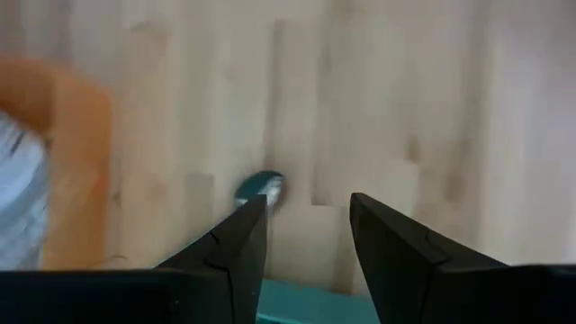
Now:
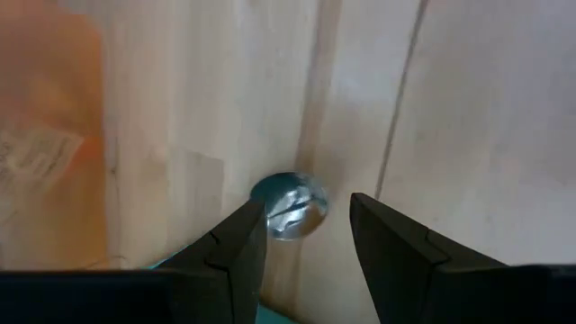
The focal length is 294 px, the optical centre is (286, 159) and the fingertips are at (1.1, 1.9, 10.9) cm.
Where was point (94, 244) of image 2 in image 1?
[95, 250]
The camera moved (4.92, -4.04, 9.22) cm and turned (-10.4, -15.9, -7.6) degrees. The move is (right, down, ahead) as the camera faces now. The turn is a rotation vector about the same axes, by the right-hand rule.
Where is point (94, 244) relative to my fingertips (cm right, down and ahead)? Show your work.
Same point in image 1: (95, 250)
Lens distortion: small
Without the rotation = (95, 250) rotated by (10.4, 15.9, 7.6) degrees = (194, 169)
Parallax in x = 194 − 94 = 100 px
Pixels from centre = 194 − 286 = -92 px
Depth = (focal length × move right − pixels from centre × move ahead) / parallax = (294 × 4.92 − (-92) × 9.22) / 100 = (1446.48 − (-848.24)) / 100 = 2294.72 / 100 = 22.9 cm
Right of the camera ≈ -15.2 cm
Down from the camera ≈ 6.7 cm
Offset = (right, down, depth) − fingertips = (-15.2, 6.7, 22.9) − (1.1, 1.9, 10.9) = (-16.3, 4.8, 12.0) cm
Between the fingers? no
